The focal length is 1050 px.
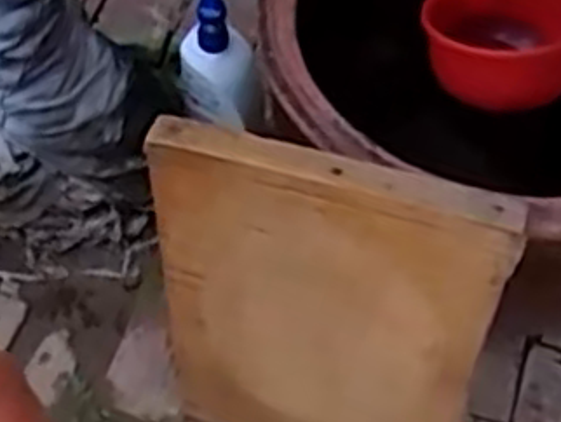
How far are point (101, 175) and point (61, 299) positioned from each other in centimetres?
18.6

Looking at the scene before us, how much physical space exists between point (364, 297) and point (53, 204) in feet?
1.670

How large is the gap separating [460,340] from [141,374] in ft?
1.531

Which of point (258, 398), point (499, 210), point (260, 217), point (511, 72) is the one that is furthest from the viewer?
point (258, 398)

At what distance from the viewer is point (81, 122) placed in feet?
3.949

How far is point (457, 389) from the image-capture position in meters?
1.022

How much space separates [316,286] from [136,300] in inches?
16.96

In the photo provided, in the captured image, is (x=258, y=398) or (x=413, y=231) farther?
(x=258, y=398)

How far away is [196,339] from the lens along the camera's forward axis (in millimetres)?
1113

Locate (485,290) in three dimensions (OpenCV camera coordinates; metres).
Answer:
(0.171, 0.066, 0.879)

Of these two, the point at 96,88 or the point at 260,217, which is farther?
the point at 96,88

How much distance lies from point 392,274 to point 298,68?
210 millimetres

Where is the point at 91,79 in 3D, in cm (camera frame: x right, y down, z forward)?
(-21.4, -14.9, 118.0)

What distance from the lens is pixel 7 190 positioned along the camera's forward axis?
1.288 meters

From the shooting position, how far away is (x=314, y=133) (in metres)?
0.932

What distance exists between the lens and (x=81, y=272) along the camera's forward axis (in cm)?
135.4

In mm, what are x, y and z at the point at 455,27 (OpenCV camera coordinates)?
(197, -206, 1161)

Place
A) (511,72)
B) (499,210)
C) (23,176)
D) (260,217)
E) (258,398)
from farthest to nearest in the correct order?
(23,176) > (258,398) > (511,72) > (260,217) > (499,210)

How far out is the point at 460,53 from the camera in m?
1.037

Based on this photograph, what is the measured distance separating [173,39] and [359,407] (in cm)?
68.0

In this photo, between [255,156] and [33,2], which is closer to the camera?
[255,156]

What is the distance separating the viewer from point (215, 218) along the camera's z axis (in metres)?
0.924

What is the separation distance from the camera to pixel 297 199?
2.822 feet
